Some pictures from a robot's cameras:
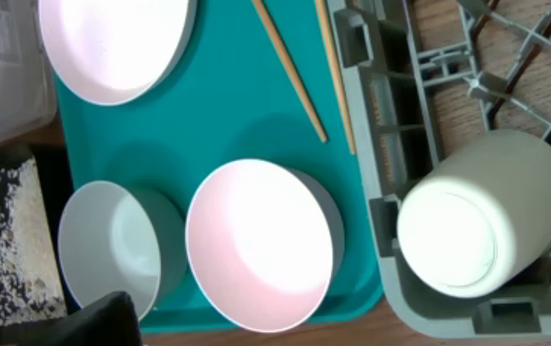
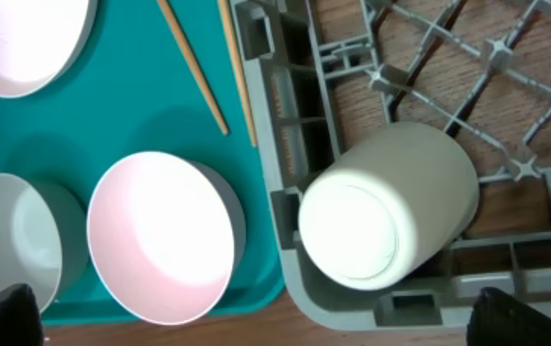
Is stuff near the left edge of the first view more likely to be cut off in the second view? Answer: yes
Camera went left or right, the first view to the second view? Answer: right
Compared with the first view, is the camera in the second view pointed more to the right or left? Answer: right
